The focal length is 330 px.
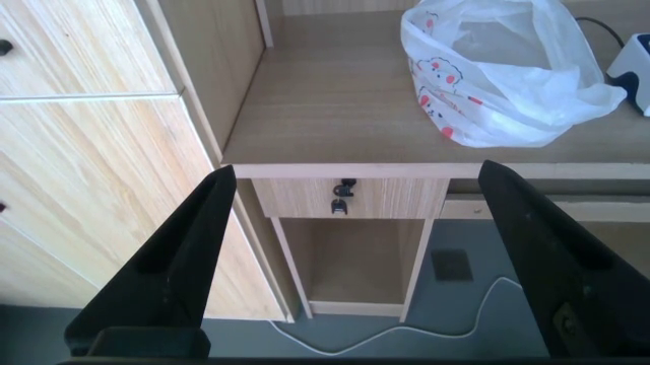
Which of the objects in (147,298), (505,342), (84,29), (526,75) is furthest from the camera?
(505,342)

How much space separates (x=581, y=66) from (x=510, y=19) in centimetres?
15.7

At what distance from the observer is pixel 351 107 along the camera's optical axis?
51.3 cm

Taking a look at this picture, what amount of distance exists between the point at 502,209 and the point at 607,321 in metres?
0.050

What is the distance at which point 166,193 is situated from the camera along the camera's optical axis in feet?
1.664

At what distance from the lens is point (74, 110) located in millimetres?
392

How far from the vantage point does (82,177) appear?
48.6cm

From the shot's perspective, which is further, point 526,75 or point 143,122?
point 143,122

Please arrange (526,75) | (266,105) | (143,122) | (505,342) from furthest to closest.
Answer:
1. (505,342)
2. (266,105)
3. (143,122)
4. (526,75)

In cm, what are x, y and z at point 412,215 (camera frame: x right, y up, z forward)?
(14.0, -3.7, 54.5)

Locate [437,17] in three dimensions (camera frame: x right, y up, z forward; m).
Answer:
(0.177, 0.283, 0.532)

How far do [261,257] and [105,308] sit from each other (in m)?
0.608

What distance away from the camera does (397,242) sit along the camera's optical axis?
0.992m

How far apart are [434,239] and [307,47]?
30.54 inches

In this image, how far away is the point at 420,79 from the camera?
482mm

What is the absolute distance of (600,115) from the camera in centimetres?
36.0

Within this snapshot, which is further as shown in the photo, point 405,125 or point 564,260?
point 405,125

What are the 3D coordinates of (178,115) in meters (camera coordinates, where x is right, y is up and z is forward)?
(-0.176, 0.092, 0.392)

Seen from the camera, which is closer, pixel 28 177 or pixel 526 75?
pixel 526 75

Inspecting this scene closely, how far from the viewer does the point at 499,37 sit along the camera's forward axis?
54.7cm

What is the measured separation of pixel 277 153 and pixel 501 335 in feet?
2.913

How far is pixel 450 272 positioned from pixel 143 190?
91.2 centimetres

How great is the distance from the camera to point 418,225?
654mm
